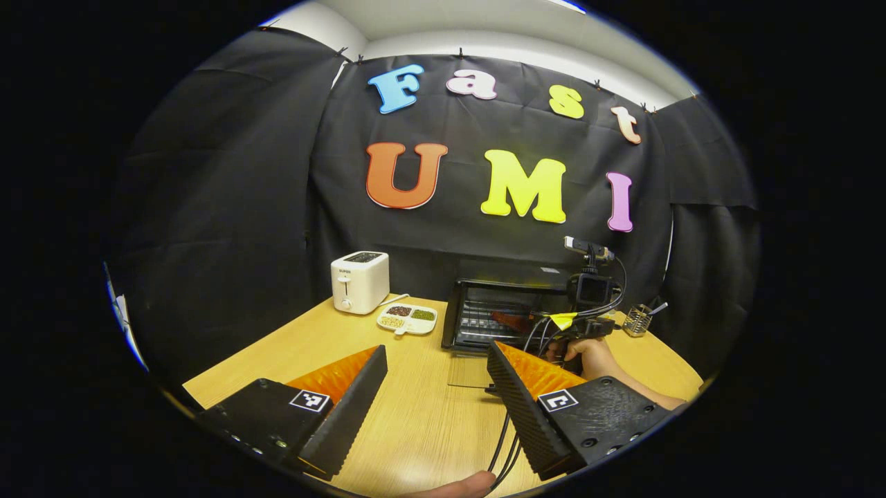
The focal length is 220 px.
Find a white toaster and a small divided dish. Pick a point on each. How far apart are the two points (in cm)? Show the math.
White toaster: at (361, 279), depth ~ 52.3 cm
Small divided dish: at (404, 319), depth ~ 53.7 cm
Offset in the image plane ~ 15.8 cm
Depth offset = 53.7 - 52.3 = 1.4 cm
Total distance = sqrt(offset in the image plane**2 + depth offset**2) = sqrt(15.8**2 + 1.4**2) = 15.9 cm
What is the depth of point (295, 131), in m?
0.540
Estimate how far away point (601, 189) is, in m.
0.687
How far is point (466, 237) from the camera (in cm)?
76.3
